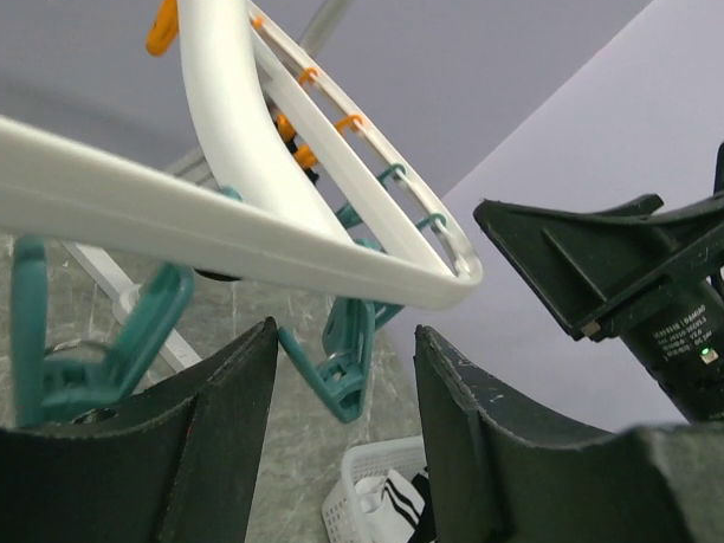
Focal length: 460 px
The difference in camera distance, the spot at pixel (x=448, y=516) minus the spot at pixel (x=7, y=168), is 24 mm.
Seen from the camera, of the spot at pixel (x=476, y=328) and the spot at pixel (x=593, y=206) the further one is the spot at pixel (x=476, y=328).
Of the spot at pixel (x=689, y=256) and the spot at pixel (x=718, y=385), the lower depth value goes to the spot at pixel (x=689, y=256).
The z-distance from the camera to the spot at pixel (x=624, y=363) is 697 mm.
